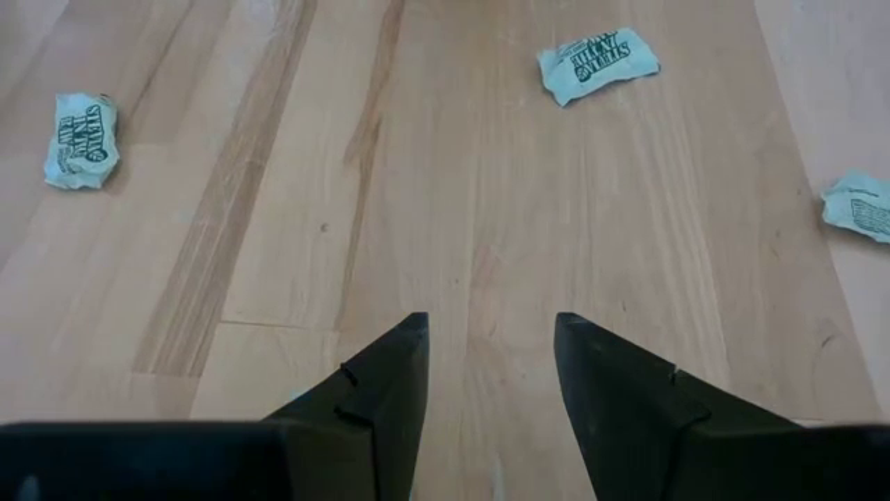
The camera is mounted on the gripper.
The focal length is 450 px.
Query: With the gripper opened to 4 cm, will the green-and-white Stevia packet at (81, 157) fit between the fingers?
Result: Yes.
